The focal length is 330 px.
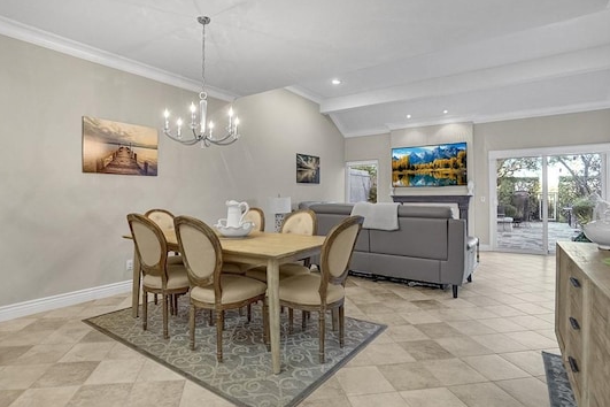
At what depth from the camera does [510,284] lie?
4.48m

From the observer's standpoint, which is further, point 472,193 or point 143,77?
point 472,193

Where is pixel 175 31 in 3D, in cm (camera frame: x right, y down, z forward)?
(-125, -165, 305)

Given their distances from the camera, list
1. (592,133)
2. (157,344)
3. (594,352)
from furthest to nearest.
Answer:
(592,133), (157,344), (594,352)

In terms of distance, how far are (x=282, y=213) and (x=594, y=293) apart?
4676mm

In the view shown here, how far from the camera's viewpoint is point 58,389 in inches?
75.4

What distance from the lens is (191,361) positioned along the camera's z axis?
228 centimetres

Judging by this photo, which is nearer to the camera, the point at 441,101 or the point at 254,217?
the point at 254,217

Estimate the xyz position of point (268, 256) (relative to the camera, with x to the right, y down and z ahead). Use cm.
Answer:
(-24, 34, 211)

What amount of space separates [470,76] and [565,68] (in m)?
1.20

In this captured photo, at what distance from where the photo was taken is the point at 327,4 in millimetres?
2678

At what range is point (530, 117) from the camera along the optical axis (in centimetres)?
660

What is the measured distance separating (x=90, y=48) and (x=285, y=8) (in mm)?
2222

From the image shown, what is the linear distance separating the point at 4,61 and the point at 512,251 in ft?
27.1

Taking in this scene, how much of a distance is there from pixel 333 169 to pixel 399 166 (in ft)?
4.91

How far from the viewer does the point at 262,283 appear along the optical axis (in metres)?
2.59

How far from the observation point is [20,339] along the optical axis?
2.53 metres

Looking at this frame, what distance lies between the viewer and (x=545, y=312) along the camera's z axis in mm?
3456

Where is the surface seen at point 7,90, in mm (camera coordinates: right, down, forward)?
(-2727, -1036, 2814)

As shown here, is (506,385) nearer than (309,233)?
Yes

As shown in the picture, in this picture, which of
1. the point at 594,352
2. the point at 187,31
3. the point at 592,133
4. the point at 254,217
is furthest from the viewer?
the point at 592,133

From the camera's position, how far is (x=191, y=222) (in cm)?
219

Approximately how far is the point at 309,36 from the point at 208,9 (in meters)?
1.01
